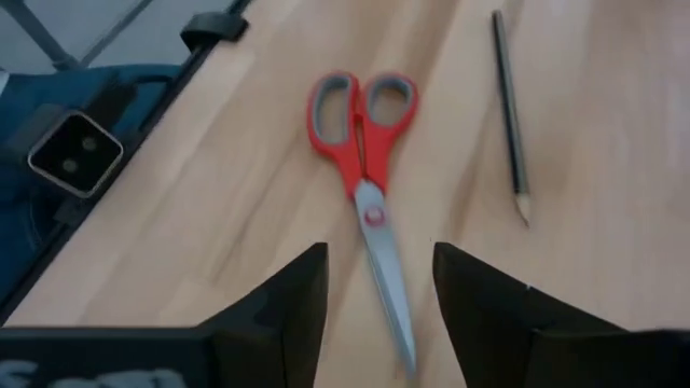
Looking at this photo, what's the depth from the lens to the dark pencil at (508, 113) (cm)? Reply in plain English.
The dark pencil at (508, 113) lies at roughly 21.5 cm from the camera.
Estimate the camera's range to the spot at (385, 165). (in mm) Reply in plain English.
The distance from the camera to the spot at (385, 165) is 207 mm.
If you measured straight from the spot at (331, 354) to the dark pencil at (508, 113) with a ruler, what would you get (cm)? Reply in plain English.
The actual distance between the spot at (331, 354) and the dark pencil at (508, 113) is close to 17.3 cm.
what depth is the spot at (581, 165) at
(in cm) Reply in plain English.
The distance between the lens and the spot at (581, 165) is 19.5 cm.
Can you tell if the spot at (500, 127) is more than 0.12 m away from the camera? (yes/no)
yes
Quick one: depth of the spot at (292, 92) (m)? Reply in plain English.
Measured from the camera, the spot at (292, 92) is 0.257 m away.
